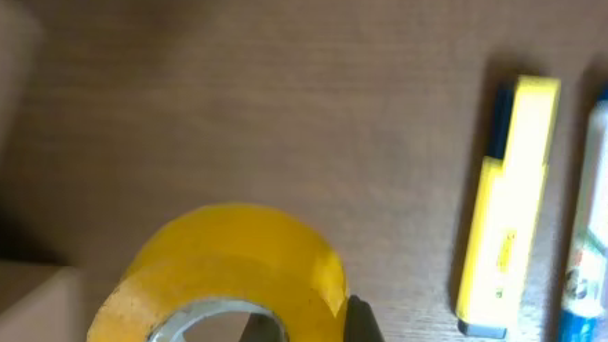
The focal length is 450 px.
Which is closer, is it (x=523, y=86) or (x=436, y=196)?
(x=523, y=86)

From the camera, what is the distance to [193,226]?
9.6 centimetres

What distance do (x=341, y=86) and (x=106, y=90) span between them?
107 mm

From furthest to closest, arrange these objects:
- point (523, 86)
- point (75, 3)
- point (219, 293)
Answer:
point (75, 3) > point (523, 86) > point (219, 293)

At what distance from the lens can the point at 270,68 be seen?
19.5cm

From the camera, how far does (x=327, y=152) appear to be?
0.664 feet

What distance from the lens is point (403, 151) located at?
0.653 feet

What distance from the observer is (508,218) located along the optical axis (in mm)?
188

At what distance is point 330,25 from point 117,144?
112 mm

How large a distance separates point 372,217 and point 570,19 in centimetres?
11.8

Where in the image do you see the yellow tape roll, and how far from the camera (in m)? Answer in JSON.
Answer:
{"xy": [222, 279], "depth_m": 0.087}

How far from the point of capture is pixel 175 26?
194mm

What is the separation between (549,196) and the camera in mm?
198

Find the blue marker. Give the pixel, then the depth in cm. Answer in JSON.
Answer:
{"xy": [596, 237], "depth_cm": 18.7}

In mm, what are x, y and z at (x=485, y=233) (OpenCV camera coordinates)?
(79, 27, 192)

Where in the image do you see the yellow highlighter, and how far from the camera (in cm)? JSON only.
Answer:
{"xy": [508, 202], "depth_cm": 18.6}

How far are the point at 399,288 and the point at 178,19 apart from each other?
160mm

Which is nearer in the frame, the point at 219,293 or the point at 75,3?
the point at 219,293

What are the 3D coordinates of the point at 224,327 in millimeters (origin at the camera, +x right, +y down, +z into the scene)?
(-41, 80, 230)

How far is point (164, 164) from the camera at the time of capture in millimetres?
211
